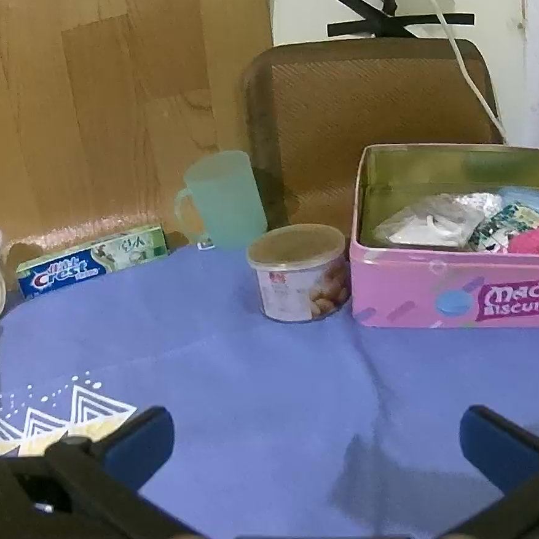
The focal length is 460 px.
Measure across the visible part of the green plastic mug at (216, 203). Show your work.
Real size ≈ 10.3 cm
Edges: (175, 215), (258, 192)
Apparent size = √((258 − 175)² + (215 − 192)²) = 86 px
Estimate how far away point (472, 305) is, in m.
0.336
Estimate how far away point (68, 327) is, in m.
0.404
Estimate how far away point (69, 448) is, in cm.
8.3
